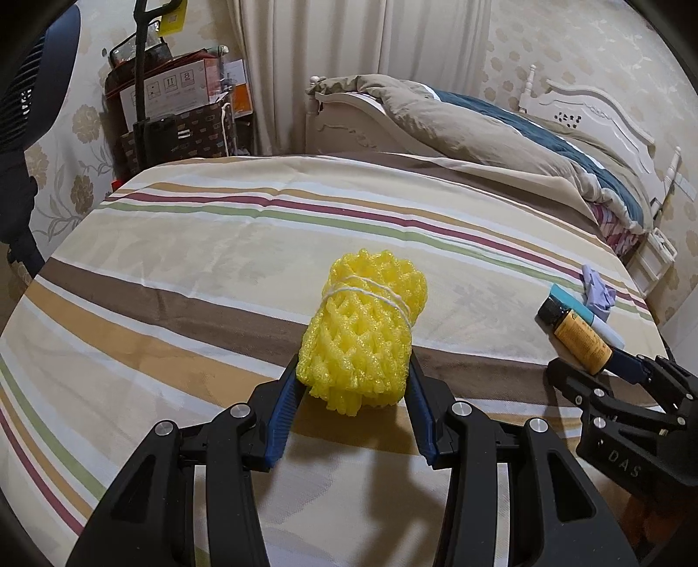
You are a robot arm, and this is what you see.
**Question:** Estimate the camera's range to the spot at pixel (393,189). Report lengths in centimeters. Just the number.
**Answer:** 26.4

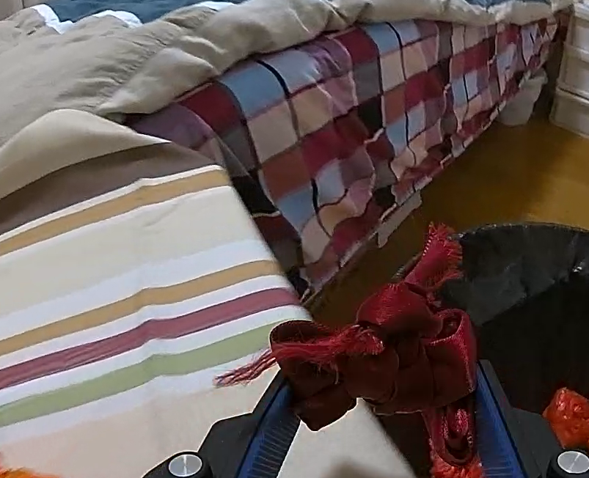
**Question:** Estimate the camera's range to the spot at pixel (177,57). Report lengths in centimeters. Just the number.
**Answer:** 40.7

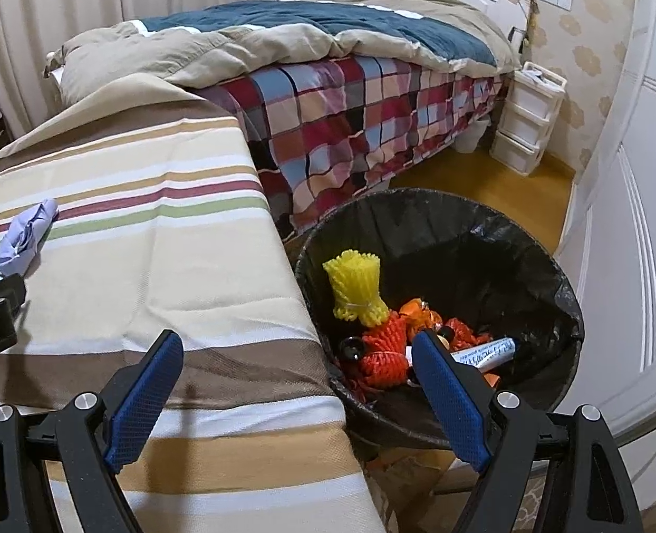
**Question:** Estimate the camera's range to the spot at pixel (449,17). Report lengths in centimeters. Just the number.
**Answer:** 114.9

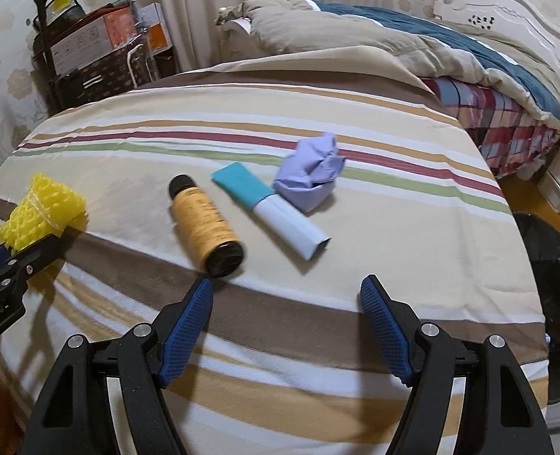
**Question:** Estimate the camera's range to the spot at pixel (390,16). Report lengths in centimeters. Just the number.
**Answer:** 96.4

